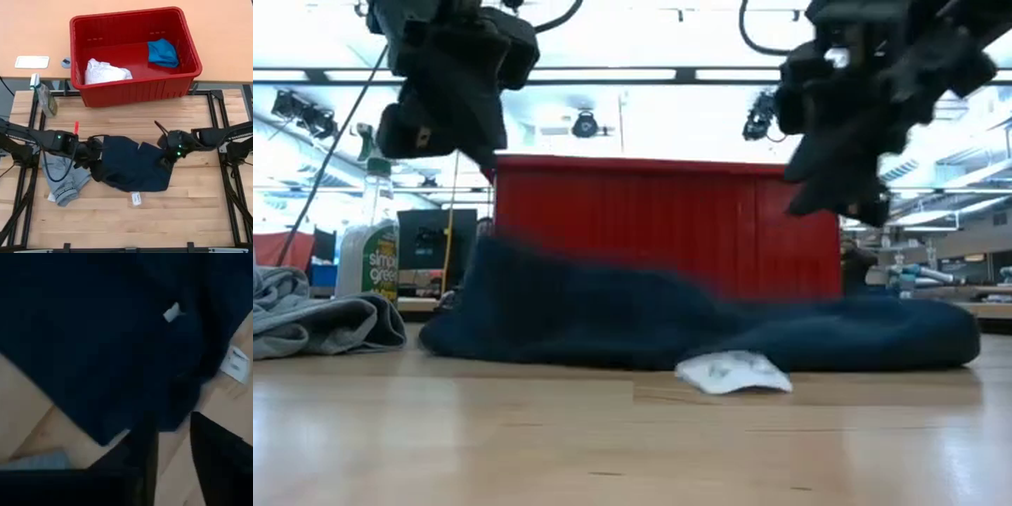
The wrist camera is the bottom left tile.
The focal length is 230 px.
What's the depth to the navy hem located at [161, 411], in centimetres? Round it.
About 25 cm.
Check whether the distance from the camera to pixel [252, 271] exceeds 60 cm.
No.
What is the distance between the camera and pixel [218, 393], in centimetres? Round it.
Roughly 28 cm.
